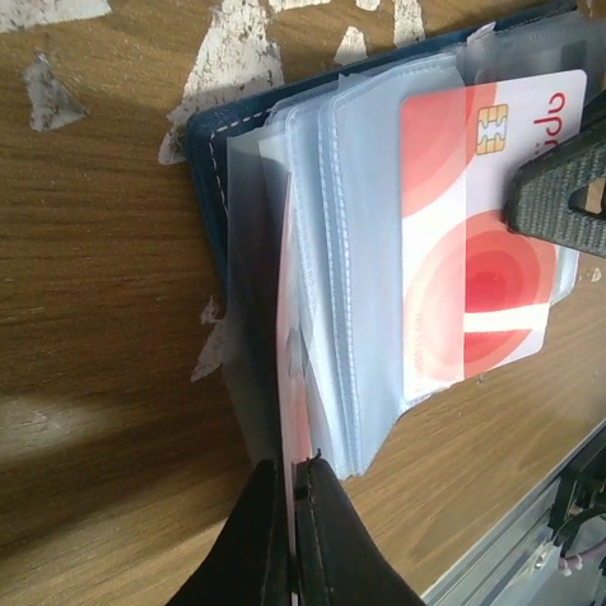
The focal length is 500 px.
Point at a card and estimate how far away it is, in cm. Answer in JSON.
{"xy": [478, 280], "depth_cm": 14.1}
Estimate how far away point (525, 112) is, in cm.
12.5
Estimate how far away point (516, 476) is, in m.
0.287
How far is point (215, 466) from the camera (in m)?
0.111
